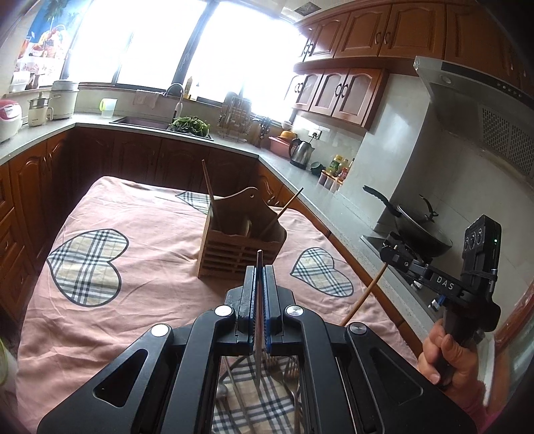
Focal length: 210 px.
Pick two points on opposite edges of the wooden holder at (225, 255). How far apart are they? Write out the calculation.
True size ≈ 18.8 cm
Opposite edges: (240, 279), (247, 188)
Size in pixels = √((247 - 240)² + (279 - 188)²) = 91 px
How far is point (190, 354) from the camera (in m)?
0.05
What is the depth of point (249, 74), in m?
1.77
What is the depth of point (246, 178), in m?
1.57
